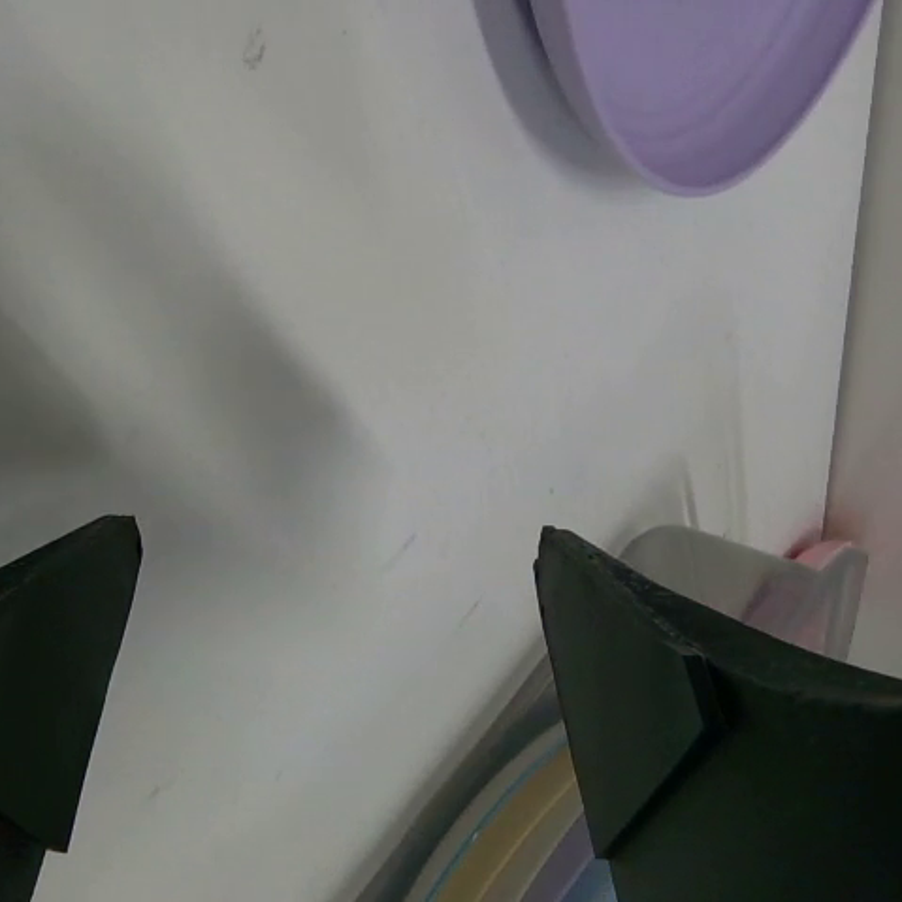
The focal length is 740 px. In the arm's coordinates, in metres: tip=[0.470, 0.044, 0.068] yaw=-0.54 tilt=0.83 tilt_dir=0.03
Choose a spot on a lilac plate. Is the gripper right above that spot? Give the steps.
Lilac plate: pixel (693, 87)
Where the gripper would land: (213, 463)
Offset right in the picture ≈ 0.176 m
Offset up in the picture ≈ 0.081 m
Picture right, in the arm's axes = (cos(yaw), sin(yaw)) = (cos(-0.54), sin(-0.54)) = (0.858, -0.514)
Picture up, in the arm's axes = (-sin(yaw), cos(yaw)) = (0.514, 0.858)
Move = offset right × picture right + offset up × picture up = 0.176 × (0.858, -0.514) + 0.081 × (0.514, 0.858) = (0.193, -0.021) m
Target = tip + move = (0.470, 0.044) + (0.193, -0.021) = (0.663, 0.023) m
Length of the move = √(0.193² + (-0.021)²) = 0.194 m
Lined up (within 0.02 m)? 0.194 ≥ 0.02, so no
